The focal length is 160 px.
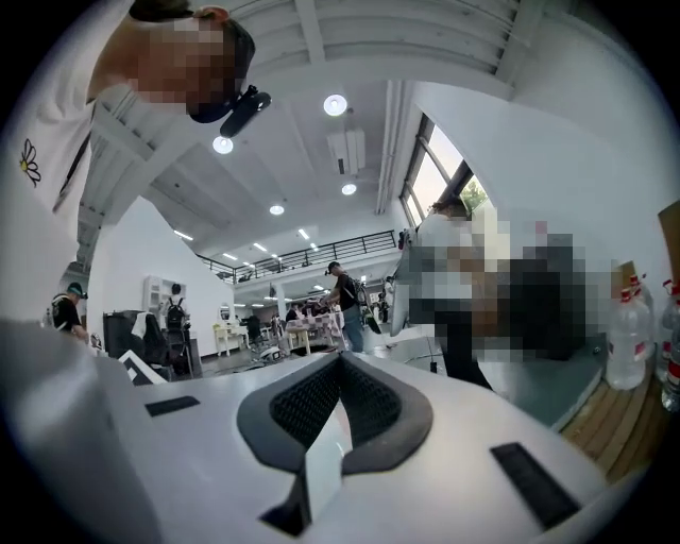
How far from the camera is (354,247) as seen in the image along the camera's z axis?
6582 millimetres

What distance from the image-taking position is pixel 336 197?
6.581m

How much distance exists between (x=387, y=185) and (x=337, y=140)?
2.280 m

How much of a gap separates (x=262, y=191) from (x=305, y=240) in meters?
2.737

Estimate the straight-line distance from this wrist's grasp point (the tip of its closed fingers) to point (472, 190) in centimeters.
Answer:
357.4

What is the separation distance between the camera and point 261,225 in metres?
6.735

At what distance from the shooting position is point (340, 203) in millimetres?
6706

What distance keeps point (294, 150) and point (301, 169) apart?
2.612 feet

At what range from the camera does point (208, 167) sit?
12.332 ft

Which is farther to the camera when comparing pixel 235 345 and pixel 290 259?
pixel 290 259

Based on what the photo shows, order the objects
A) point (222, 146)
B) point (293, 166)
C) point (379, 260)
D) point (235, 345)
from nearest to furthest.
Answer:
point (222, 146) < point (235, 345) < point (293, 166) < point (379, 260)

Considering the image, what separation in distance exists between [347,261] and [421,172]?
3.862 m

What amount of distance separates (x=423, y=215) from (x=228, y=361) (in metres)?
6.265

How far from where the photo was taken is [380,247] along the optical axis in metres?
6.467

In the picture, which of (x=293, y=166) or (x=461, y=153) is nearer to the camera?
(x=461, y=153)

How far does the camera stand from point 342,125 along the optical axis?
3.653m

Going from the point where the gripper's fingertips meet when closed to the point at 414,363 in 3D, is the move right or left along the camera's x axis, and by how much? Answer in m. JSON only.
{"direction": "right", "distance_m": 0.820}

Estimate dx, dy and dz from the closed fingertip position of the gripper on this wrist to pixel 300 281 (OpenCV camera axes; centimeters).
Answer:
(-170.5, 24.8, 628.8)

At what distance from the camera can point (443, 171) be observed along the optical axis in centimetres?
272.6

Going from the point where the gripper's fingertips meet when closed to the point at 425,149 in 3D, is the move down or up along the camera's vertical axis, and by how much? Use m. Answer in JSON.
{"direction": "up", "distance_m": 3.019}

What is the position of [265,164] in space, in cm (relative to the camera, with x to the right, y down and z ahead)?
(-255.2, -362.7, 440.7)

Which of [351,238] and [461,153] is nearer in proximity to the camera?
[461,153]

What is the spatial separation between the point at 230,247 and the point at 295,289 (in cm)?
386.8

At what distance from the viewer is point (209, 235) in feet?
21.628

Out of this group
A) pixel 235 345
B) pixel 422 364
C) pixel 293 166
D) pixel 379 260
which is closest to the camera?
pixel 422 364

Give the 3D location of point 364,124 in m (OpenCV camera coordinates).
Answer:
(0.643, -4.228, 3.566)

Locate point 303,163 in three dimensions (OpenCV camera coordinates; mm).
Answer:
(-1318, -3751, 4733)
